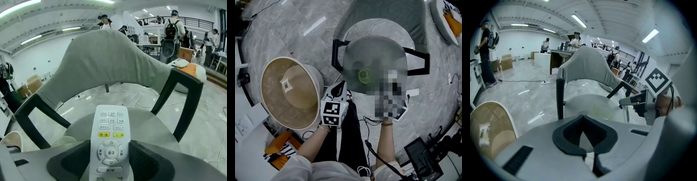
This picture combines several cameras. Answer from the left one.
Between the white remote control located at [110, 148] and pixel [76, 100], the distance is 1406mm.
The camera sees pixel [78, 132] at a depth of 257mm.
From the look of it, the white remote control located at [110, 148] is 75mm from the camera.
Seen from the camera, of pixel [76, 100] and pixel [125, 68] the further one is pixel [76, 100].
Comparing pixel [52, 113] and pixel [144, 136], the smaller distance from the camera belongs to pixel [144, 136].
Measured from the camera, pixel [90, 150] is 73mm away.
